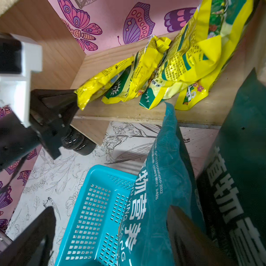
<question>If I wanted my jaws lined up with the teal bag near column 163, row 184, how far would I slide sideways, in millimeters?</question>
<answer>right: 57 millimeters</answer>
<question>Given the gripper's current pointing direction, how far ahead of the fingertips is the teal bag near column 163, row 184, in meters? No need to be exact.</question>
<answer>0.06 meters</answer>
